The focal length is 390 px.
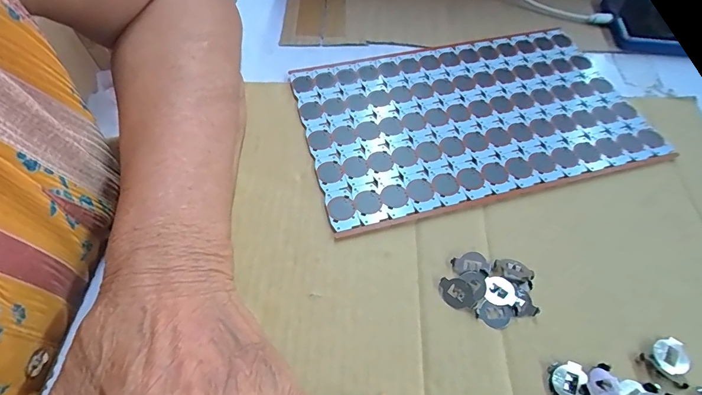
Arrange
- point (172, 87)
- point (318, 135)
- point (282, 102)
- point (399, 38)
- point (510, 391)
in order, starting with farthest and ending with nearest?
point (399, 38), point (282, 102), point (318, 135), point (172, 87), point (510, 391)

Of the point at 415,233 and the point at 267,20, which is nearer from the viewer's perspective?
the point at 415,233

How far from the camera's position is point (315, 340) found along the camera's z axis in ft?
0.682

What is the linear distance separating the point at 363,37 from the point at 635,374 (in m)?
0.304

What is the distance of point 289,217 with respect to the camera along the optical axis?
0.810ft

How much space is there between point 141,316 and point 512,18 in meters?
0.394

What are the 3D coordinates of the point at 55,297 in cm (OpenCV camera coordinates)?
(-15.0, 5.1, 19.7)

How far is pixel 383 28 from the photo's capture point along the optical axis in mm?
348

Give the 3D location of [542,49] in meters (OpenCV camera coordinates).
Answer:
(0.166, -0.128, 0.338)

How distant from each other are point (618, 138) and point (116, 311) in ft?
1.108

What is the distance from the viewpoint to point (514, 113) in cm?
29.6

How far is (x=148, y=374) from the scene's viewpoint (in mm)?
153

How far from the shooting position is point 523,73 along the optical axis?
12.79 inches

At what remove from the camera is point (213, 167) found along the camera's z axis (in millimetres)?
219

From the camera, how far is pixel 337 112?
0.959ft

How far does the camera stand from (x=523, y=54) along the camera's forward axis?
1.103 ft

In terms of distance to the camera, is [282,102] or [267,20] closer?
[282,102]

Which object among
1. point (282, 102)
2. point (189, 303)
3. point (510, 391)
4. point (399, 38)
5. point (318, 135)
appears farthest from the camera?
point (399, 38)

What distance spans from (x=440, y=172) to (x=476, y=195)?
29mm

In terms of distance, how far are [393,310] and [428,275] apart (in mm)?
30

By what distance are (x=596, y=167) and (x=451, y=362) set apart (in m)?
0.174

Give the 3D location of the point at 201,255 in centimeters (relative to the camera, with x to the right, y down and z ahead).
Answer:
(-7.4, 2.8, 19.2)

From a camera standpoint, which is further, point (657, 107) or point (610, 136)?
point (657, 107)
